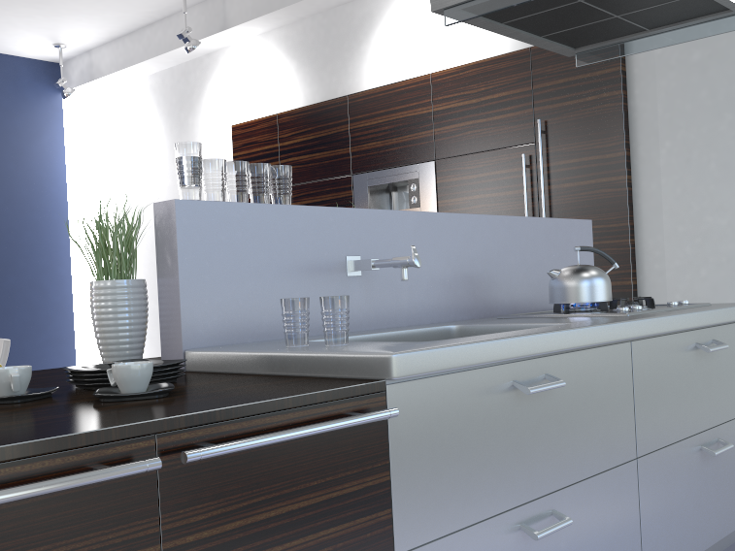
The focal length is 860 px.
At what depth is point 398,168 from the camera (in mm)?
6137

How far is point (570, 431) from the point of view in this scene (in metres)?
2.28

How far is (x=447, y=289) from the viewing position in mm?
3056

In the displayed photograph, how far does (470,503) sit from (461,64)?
14.3 feet

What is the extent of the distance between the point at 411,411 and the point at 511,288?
5.34 ft

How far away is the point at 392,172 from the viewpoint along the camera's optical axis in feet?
20.2

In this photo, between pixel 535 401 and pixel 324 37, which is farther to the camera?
pixel 324 37

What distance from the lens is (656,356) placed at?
8.79 feet

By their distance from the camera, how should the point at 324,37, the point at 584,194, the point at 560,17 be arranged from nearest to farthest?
1. the point at 560,17
2. the point at 584,194
3. the point at 324,37

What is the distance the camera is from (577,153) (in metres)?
5.16

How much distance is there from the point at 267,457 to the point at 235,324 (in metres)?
0.89

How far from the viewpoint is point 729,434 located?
122 inches

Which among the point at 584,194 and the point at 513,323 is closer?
the point at 513,323

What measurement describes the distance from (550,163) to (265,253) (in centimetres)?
323

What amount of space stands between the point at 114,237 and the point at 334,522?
1045 mm

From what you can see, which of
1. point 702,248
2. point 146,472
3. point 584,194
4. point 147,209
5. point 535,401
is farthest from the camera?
point 147,209

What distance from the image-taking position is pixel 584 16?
10.8ft

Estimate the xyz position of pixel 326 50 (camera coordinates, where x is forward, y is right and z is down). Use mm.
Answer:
(6690, -313, -1735)

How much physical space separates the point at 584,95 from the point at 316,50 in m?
2.46

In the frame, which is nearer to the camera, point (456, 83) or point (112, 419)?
point (112, 419)

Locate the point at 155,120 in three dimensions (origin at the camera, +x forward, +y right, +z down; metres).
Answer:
(8.30, -2.02, -1.48)

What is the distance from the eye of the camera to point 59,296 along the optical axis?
28.8ft

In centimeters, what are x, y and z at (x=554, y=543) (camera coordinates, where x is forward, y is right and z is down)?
(220, 48, 69)
